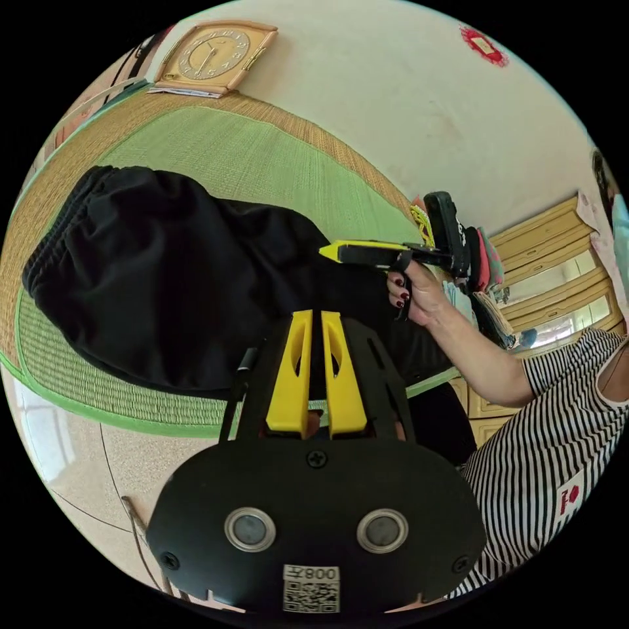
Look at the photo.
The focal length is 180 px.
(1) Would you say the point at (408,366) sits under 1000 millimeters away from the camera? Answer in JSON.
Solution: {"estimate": true}
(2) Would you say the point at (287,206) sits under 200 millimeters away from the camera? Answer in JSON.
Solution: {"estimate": false}
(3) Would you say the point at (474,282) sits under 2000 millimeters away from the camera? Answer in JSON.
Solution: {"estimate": true}
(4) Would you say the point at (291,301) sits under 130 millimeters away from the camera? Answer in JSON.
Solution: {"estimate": false}
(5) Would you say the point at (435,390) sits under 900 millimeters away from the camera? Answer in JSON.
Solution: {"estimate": true}
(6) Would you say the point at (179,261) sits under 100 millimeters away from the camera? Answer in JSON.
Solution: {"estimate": false}
